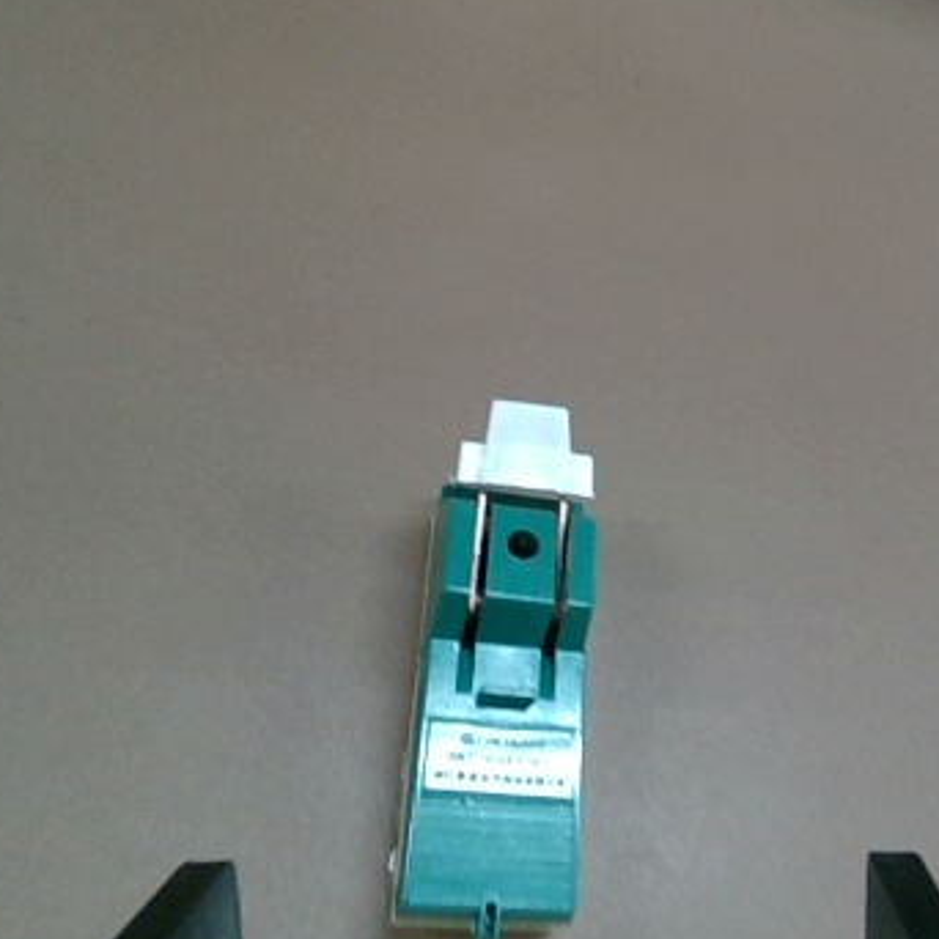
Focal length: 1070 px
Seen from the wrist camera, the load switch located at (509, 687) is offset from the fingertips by 0.8in left.
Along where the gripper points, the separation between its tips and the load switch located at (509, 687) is 4.2in.
